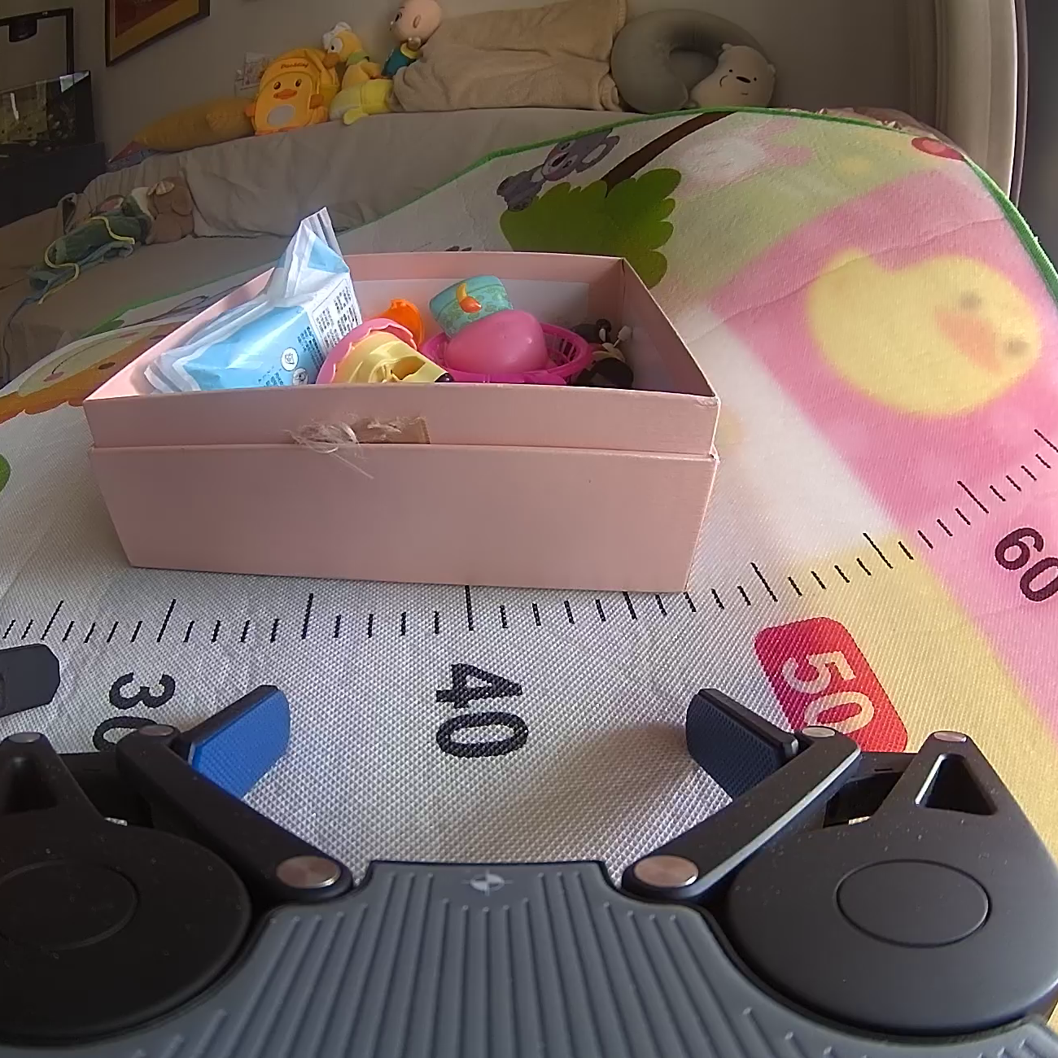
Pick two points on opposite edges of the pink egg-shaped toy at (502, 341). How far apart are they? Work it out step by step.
Physical size ≈ 4.7 cm
Opposite edges: (448, 341), (545, 341)
Apparent size = 545 − 448 = 97 px
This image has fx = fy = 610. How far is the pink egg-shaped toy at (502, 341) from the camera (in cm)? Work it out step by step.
Distance from the camera = focal length × physical size ÷ apparent size = 610 × 4.7 ÷ 97 = 29.6 cm
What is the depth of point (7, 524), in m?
0.225
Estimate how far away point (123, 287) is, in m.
1.027
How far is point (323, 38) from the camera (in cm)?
112.8
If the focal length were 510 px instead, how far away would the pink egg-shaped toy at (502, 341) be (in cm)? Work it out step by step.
Distance from the camera = focal length × physical size ÷ apparent size = 510 × 4.7 ÷ 97 = 24.7 cm
